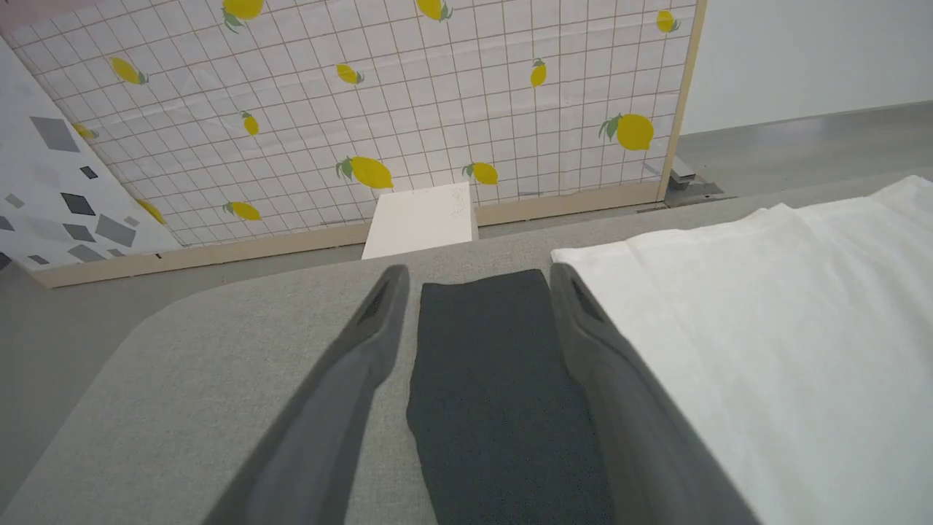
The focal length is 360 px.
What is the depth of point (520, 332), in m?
0.252
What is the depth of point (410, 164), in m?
0.784
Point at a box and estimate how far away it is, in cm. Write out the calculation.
Location: (422, 219)
Opposite edges: (370, 227), (473, 210)
Span in the image = √((473 − 370)² + (227 − 210)²) = 104 px
Physical span ≈ 21.8 cm
Distance from the camera = focal length × physical span ÷ span in the image = 360 × 21.8 ÷ 104 = 75.5 cm
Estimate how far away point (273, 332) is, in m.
0.301
